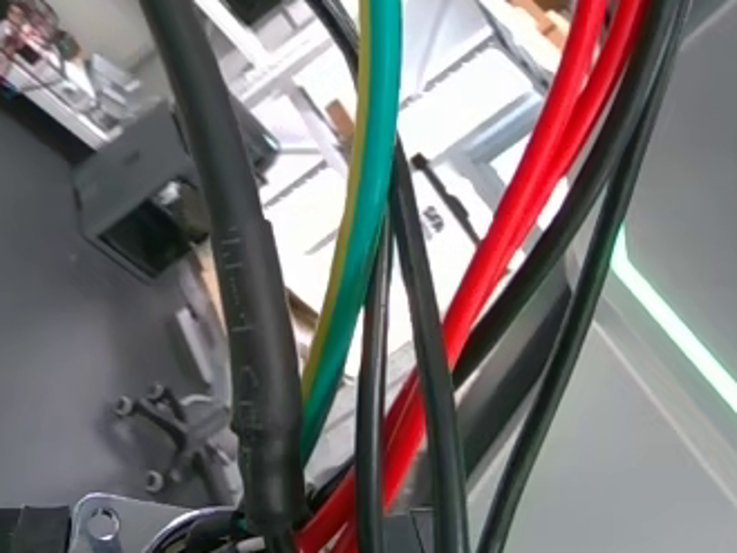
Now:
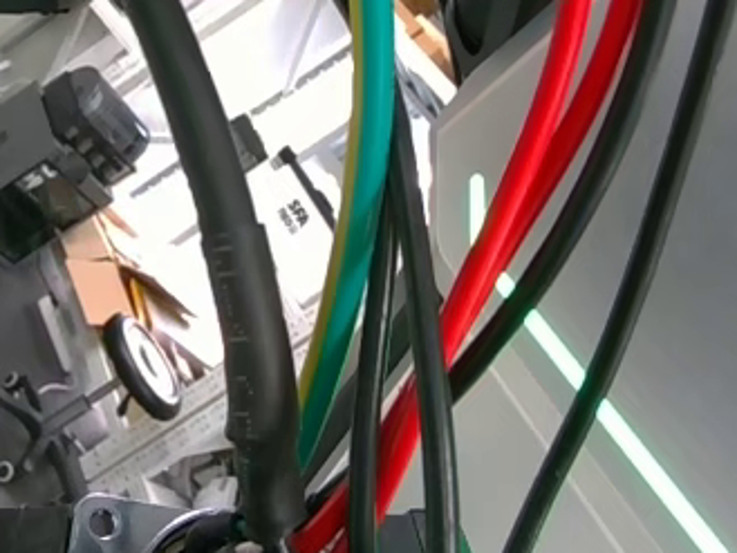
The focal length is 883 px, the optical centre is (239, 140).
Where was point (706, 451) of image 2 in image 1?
out of view
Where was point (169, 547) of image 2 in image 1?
on the gripper
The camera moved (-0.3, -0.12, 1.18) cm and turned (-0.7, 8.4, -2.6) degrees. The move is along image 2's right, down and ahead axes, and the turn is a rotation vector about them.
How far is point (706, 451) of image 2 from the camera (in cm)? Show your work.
Match in image 1: out of view, so can't triangulate
Depth: about 17.8 cm
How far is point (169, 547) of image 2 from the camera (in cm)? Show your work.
Match in image 1: it moves with the camera, so can't triangulate
Depth: about 9.8 cm
